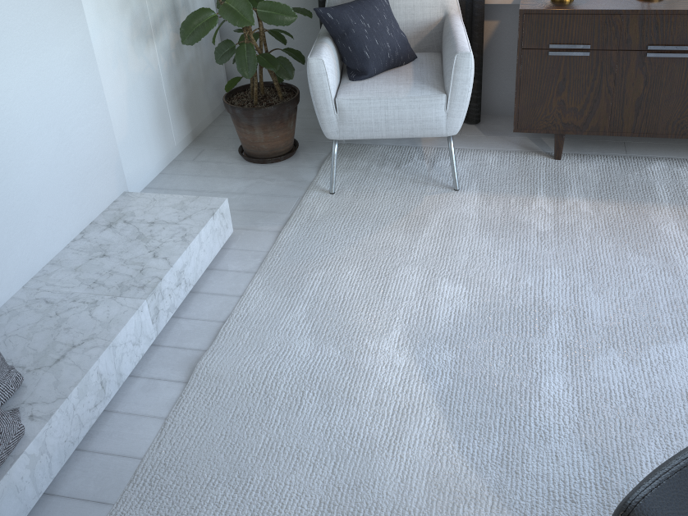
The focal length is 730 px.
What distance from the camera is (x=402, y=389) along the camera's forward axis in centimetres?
185

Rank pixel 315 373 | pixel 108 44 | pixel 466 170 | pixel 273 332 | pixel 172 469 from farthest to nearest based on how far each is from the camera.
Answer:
pixel 466 170
pixel 108 44
pixel 273 332
pixel 315 373
pixel 172 469

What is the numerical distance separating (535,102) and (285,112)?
99 cm

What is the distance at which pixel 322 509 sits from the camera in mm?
1570

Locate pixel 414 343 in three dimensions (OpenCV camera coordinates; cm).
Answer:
(19, 23, 199)

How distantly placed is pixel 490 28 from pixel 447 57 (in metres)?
0.68

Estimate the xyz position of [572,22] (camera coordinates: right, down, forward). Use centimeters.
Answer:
(82, -84, 253)

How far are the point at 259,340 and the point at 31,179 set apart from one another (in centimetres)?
79

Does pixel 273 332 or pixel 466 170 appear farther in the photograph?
pixel 466 170

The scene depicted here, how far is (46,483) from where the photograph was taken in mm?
1654

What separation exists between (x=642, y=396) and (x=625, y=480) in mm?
268

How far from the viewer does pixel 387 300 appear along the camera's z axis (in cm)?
216

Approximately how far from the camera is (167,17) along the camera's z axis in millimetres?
2939

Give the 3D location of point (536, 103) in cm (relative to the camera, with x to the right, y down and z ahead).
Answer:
(74, -59, 273)

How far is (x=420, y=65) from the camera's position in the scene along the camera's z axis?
2.75 meters

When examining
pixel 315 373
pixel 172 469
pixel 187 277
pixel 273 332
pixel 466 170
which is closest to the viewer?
pixel 172 469

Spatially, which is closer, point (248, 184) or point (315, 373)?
point (315, 373)

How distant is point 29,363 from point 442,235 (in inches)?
51.2

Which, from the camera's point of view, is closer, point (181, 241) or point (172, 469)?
point (172, 469)

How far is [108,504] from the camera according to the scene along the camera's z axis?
5.35 ft

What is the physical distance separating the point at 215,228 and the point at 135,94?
2.43 ft

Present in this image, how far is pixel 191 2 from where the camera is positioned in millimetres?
3128

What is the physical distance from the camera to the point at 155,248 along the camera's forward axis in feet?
7.29
